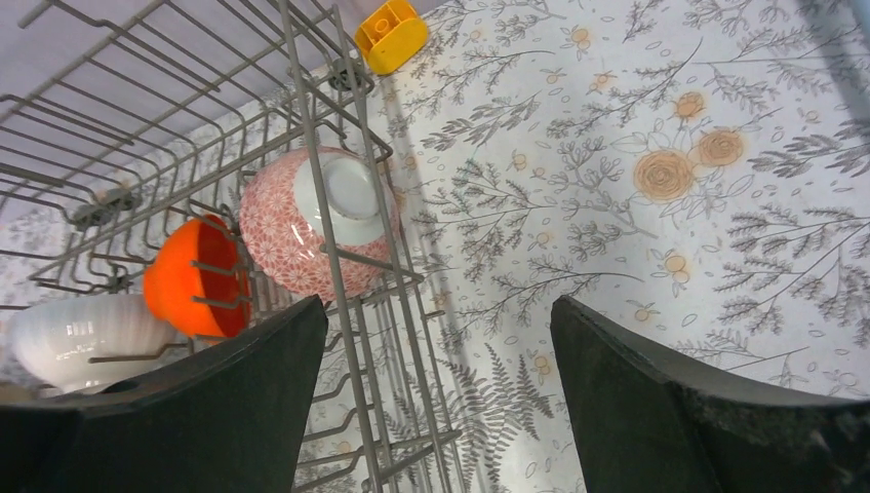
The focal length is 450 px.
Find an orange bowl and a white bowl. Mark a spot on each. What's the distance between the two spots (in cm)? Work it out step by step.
Orange bowl: pixel (180, 282), depth: about 32.2 cm
White bowl: pixel (68, 331), depth: about 33.1 cm
Gap across the image: about 9.8 cm
Depth gap = 33.1 - 32.2 = 0.9 cm
Straight-line distance = sqrt(gap across the image^2 + depth gap^2) = sqrt(9.8^2 + 0.9^2) = 9.8 cm
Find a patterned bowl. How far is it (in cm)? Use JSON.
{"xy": [279, 215], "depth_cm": 27.5}
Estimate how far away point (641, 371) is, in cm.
8.3
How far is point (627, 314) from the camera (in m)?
0.31
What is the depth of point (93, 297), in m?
0.35
